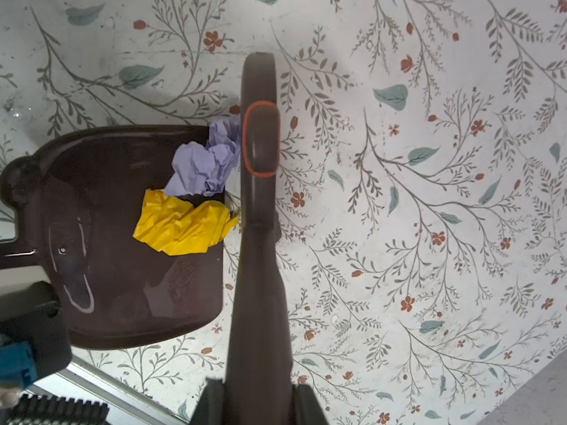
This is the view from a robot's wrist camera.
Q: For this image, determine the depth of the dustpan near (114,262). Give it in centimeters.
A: 22.5 centimeters.
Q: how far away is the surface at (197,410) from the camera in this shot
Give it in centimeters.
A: 7.6 centimeters.
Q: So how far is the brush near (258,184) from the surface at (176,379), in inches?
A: 10.2 inches.
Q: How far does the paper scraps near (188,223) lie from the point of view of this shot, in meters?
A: 0.229 meters.
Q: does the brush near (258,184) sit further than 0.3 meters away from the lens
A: No.
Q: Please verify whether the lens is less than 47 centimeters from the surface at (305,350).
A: Yes.
